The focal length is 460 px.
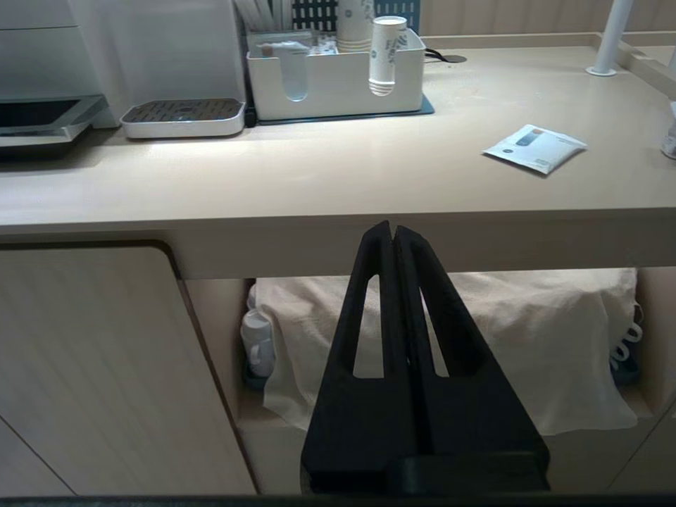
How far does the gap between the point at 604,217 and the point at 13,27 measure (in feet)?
2.769

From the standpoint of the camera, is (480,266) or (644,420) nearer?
(480,266)

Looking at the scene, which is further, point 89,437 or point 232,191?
point 89,437

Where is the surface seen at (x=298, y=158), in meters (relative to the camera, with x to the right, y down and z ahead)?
(-0.057, -0.138, 0.670)

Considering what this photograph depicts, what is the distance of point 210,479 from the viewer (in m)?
0.980

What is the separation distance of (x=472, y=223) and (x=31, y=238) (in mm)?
545

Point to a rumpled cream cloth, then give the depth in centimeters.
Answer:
(522,331), 83.5 centimeters

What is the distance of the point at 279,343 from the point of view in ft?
2.839

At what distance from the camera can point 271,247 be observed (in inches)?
22.96

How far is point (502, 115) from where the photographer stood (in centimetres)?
76.1

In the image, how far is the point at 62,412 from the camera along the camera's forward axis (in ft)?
2.694

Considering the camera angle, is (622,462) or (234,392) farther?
(622,462)

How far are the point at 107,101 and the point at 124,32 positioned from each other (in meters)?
0.110

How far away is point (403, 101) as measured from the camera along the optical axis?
2.506ft

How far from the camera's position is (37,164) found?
687 millimetres

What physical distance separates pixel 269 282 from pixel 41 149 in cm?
43.2

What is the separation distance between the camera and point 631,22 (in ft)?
3.434

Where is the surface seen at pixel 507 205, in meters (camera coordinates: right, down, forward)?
(0.206, -0.058, 0.551)
